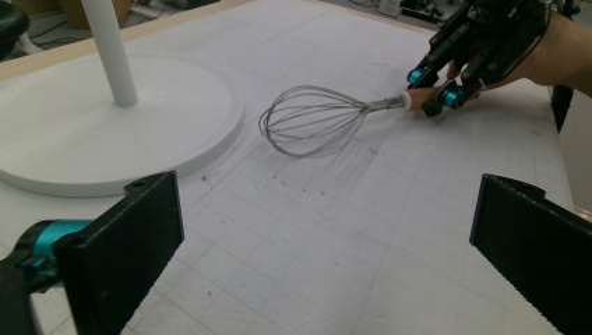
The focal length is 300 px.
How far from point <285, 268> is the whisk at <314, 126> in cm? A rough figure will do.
Roughly 15 cm in a straight line.

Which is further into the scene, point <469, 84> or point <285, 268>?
I'd go with point <469, 84>.

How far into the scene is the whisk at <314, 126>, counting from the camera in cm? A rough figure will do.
I'd estimate 29 cm.

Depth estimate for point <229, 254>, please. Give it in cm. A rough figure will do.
Depth: 18 cm.

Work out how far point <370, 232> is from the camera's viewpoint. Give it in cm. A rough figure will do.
21 cm.

